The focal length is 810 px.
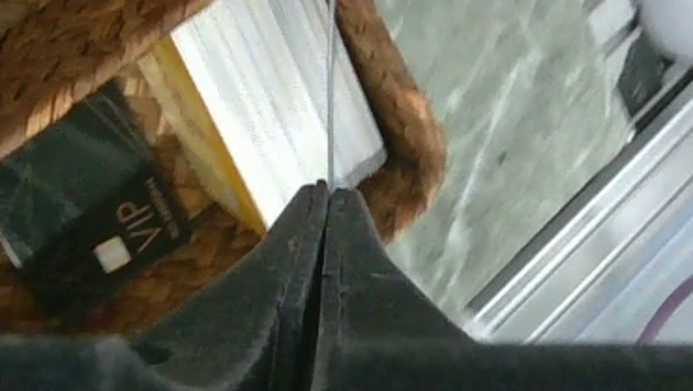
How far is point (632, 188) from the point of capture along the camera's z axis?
427mm

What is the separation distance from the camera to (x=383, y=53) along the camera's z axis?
0.23 meters

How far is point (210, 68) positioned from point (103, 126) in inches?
2.62

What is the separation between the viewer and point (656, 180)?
0.43 meters

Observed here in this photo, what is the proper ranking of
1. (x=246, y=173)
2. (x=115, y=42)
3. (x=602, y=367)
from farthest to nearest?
(x=246, y=173) > (x=115, y=42) > (x=602, y=367)

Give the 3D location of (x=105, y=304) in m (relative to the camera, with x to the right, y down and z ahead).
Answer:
(-0.085, 0.038, 0.294)

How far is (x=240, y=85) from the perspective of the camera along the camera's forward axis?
0.745 ft

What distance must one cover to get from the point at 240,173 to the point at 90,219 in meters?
0.07

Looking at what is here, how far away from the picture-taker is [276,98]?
23.5 centimetres

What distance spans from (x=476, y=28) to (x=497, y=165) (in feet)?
0.22

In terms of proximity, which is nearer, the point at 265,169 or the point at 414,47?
the point at 265,169

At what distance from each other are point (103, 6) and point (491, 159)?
203 mm

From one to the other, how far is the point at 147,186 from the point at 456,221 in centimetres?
14.8

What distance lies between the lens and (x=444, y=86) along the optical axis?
33.9 cm

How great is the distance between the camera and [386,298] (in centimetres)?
9.3

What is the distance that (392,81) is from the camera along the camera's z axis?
23.5cm

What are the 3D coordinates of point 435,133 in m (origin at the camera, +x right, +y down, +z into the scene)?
(0.027, -0.019, 0.242)

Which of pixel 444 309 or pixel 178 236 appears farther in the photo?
pixel 444 309

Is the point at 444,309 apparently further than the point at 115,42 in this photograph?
Yes

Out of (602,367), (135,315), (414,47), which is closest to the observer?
(602,367)

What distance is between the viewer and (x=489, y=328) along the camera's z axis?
406mm

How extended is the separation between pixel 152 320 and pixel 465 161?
6.06 inches

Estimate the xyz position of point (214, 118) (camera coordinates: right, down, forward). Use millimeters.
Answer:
(-37, -22, 228)
